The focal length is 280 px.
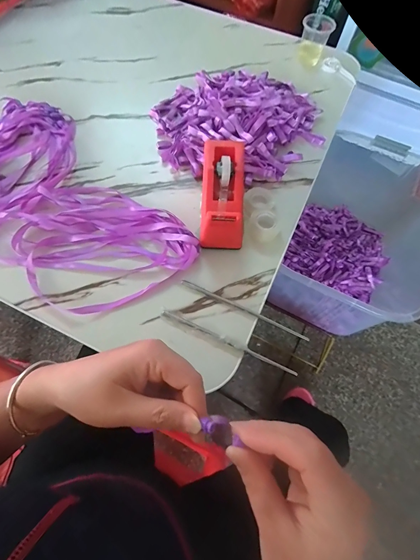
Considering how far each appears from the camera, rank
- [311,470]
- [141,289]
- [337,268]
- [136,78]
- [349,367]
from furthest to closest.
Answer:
[349,367] → [337,268] → [136,78] → [141,289] → [311,470]

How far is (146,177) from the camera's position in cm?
46.6

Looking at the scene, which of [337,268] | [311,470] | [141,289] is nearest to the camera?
[311,470]

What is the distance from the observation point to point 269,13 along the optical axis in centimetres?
123.6

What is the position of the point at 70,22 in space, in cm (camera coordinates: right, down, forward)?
(-33.1, -61.3, 66.1)

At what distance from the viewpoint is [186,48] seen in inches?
28.02

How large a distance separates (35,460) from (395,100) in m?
1.80

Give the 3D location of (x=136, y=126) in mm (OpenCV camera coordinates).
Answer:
(-137, -287, 521)

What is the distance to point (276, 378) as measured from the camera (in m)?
1.06

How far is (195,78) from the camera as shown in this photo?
22.55 inches

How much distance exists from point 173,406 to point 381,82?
1665 mm

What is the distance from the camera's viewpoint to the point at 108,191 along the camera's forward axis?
447 millimetres

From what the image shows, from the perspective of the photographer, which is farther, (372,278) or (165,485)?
(372,278)

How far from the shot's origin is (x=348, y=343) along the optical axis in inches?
43.64

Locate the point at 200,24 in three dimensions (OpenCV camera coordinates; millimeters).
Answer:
(-23, -636, 692)

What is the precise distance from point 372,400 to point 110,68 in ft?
4.22

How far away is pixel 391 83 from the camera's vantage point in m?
1.26

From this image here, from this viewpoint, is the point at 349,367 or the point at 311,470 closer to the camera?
the point at 311,470

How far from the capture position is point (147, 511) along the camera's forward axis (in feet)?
1.37

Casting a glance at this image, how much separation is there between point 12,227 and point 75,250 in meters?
0.10

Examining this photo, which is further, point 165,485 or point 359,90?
point 359,90

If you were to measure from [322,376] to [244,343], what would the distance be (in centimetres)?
85.1

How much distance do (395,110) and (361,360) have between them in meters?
1.18
